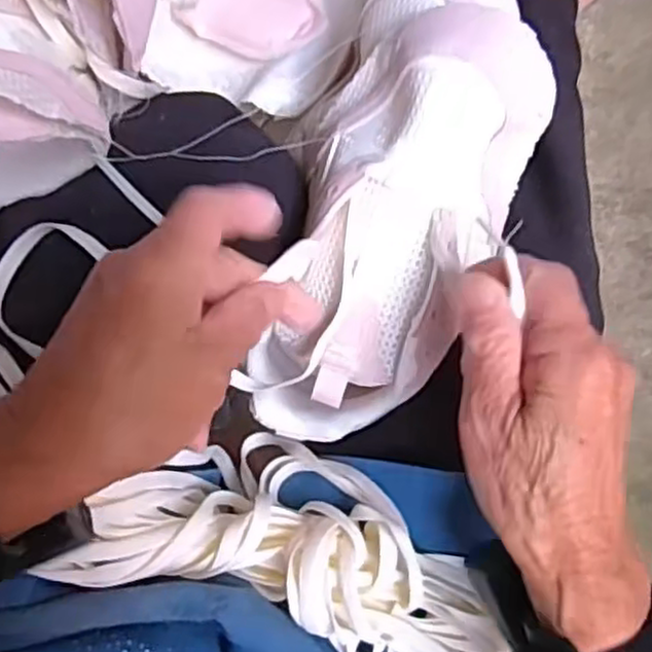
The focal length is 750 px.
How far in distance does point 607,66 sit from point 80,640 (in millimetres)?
715

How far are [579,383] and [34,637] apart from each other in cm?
24.8

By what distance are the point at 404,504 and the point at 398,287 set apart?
11.0cm

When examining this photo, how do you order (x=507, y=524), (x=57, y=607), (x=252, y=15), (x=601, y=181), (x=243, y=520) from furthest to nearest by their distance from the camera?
(x=601, y=181), (x=252, y=15), (x=243, y=520), (x=57, y=607), (x=507, y=524)

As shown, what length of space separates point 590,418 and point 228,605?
0.598 ft

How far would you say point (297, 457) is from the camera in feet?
1.326

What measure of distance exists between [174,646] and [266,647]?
0.043 metres

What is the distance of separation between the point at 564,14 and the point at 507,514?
50.9 centimetres

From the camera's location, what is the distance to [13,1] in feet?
1.051

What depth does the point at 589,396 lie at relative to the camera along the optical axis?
0.270m

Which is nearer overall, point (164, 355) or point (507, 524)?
point (164, 355)

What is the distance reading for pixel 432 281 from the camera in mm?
348

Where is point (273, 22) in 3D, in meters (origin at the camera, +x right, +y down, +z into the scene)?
(-0.034, -0.197, 0.489)

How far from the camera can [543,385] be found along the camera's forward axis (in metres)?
0.272

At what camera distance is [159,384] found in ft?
0.815

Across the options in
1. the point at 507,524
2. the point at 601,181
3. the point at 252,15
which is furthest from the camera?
the point at 601,181

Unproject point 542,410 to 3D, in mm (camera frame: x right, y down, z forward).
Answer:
(78, 31, 270)

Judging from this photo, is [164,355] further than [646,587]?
No

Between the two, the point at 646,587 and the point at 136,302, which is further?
the point at 646,587

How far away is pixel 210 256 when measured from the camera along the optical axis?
27.5 centimetres

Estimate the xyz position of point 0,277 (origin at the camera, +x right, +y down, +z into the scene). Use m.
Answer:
(-0.161, -0.024, 0.369)

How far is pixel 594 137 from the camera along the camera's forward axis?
77.4 centimetres

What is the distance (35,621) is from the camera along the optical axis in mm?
318
